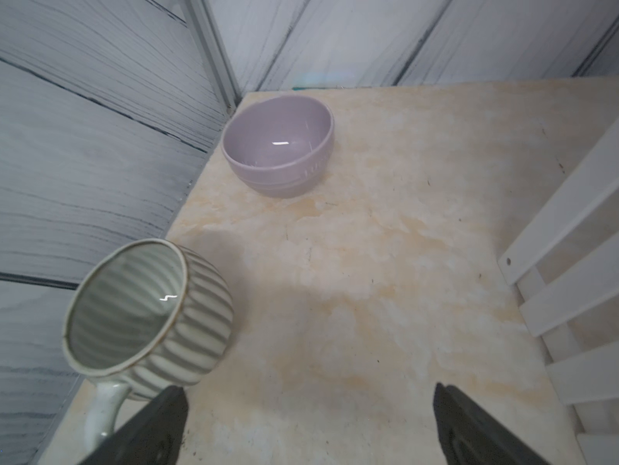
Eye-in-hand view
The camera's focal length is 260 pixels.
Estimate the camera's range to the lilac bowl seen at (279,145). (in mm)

315 millimetres

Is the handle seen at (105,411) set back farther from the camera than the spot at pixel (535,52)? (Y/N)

N

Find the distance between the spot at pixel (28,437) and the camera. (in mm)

220 millimetres

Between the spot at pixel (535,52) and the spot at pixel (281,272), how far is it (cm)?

40 centimetres

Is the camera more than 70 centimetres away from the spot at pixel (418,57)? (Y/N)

N

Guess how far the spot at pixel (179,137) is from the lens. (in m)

0.37 metres

